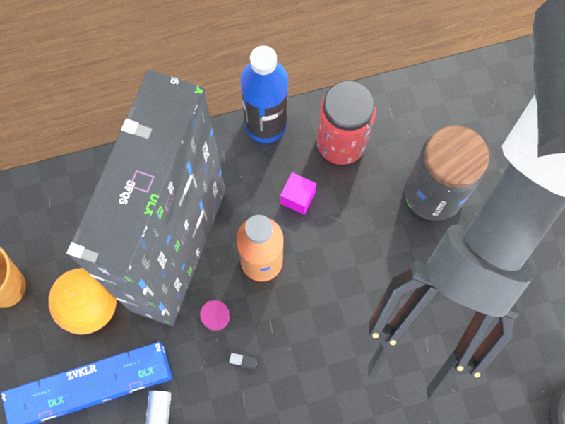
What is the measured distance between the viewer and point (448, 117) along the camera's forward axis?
1050 millimetres

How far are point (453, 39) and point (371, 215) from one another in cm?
97.3

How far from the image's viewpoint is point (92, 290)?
0.91 metres

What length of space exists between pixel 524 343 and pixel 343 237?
26.4cm

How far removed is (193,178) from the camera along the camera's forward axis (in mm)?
803

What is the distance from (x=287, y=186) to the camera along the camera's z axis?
3.223 ft

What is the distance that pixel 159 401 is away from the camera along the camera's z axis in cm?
91.1

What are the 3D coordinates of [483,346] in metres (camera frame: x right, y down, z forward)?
(0.159, 0.106, 0.601)

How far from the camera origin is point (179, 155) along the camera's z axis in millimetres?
714

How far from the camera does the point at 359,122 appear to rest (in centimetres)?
90.9

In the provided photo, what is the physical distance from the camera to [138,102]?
0.72 meters

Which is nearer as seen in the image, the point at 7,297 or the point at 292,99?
the point at 7,297

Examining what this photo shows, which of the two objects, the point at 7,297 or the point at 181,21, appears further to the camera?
the point at 181,21

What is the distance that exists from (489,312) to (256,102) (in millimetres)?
462

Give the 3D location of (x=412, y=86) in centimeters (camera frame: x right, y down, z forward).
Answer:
(18.1, -17.5, 106.3)

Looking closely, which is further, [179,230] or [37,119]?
[37,119]

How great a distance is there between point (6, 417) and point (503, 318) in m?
0.61

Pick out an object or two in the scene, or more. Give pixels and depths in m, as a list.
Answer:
- cap (215, 315): 0.950 m
